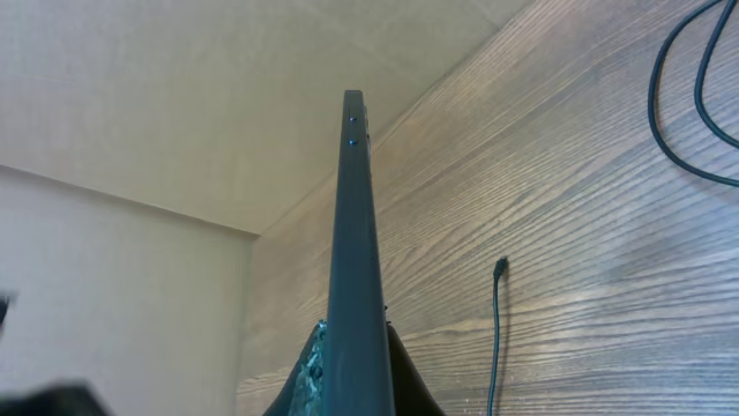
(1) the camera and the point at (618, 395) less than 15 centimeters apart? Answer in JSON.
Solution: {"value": false}
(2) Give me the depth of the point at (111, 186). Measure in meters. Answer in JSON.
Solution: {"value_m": 0.853}
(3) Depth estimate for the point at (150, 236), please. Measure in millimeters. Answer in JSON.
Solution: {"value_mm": 962}
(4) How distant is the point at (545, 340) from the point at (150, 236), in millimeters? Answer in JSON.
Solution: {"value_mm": 947}
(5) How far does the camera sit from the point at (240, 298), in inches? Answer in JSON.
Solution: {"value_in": 40.8}
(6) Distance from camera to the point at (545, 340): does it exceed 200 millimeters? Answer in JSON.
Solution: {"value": true}
